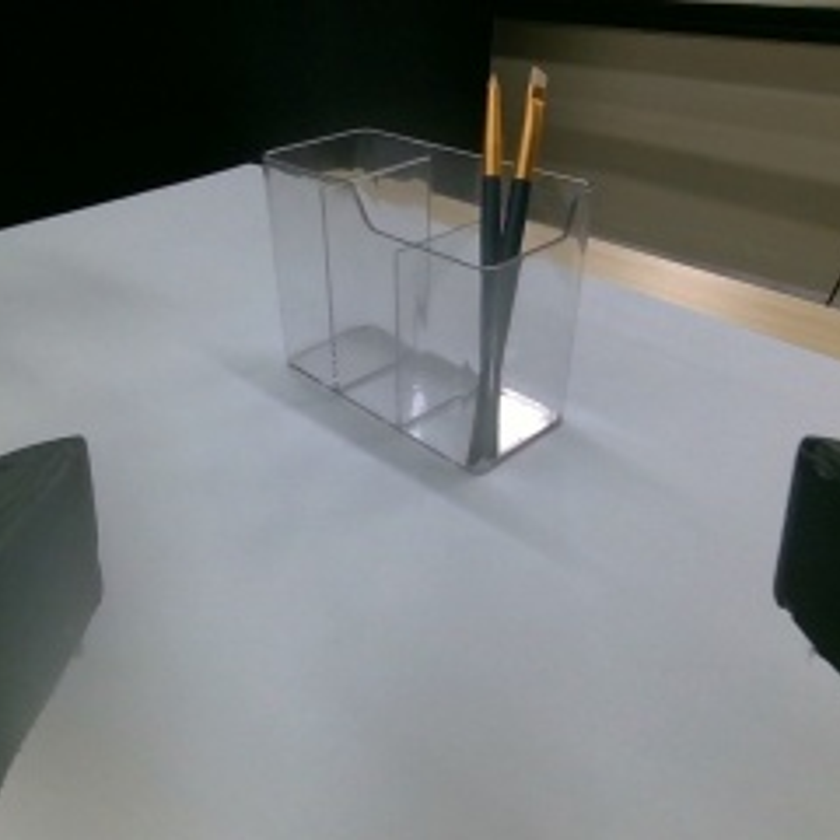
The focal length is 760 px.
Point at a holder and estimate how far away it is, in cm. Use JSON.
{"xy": [428, 330], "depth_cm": 27.8}
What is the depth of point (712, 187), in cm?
145.6
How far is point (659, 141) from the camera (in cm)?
149.2
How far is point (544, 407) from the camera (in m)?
0.30
